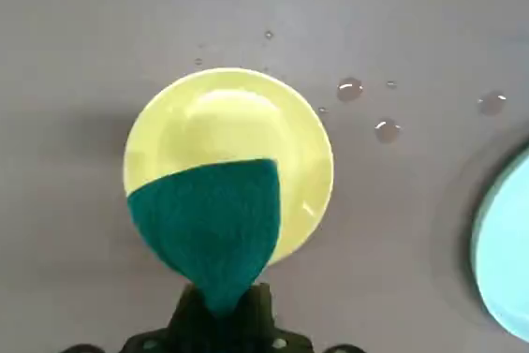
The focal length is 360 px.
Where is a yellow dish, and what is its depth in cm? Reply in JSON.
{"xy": [216, 115], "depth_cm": 23.3}
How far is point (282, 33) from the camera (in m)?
0.229
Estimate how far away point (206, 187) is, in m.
0.132
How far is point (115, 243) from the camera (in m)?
0.263
